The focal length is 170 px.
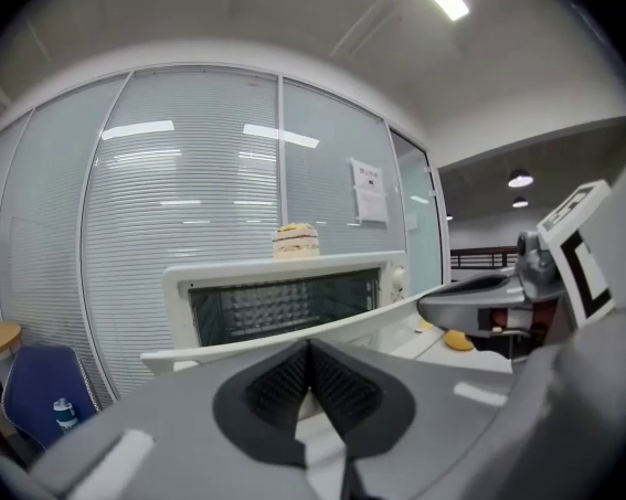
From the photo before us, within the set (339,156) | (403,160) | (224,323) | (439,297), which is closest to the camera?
(439,297)

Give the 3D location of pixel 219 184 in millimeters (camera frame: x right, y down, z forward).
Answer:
(-446, -321, 703)

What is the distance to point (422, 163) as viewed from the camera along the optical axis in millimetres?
1776

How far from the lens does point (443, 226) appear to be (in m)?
1.78

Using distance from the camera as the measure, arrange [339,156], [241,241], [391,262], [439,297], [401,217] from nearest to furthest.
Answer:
[439,297] → [391,262] → [241,241] → [339,156] → [401,217]

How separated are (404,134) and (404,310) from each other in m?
2.15

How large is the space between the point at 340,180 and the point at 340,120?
0.54m

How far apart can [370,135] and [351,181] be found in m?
0.59

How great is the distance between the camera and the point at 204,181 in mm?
670

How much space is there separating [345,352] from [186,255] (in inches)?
31.02

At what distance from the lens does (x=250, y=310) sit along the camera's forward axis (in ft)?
1.32

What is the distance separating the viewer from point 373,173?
1.19m

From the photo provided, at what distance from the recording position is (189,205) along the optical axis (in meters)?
0.63

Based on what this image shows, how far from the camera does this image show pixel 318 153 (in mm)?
984

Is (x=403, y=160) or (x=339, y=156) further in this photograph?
(x=403, y=160)

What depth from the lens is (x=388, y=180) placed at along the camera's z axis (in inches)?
50.68

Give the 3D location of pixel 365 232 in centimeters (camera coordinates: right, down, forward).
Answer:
(36.3, -12.3, 111.9)

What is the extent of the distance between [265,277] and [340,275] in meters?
0.13

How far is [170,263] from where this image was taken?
57.9cm

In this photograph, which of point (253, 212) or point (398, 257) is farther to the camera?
point (253, 212)

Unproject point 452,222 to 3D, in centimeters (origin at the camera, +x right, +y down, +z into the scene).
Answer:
(501.3, -104.3, 507.4)

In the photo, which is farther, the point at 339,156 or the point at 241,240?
the point at 339,156

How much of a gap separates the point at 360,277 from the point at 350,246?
28.48 inches
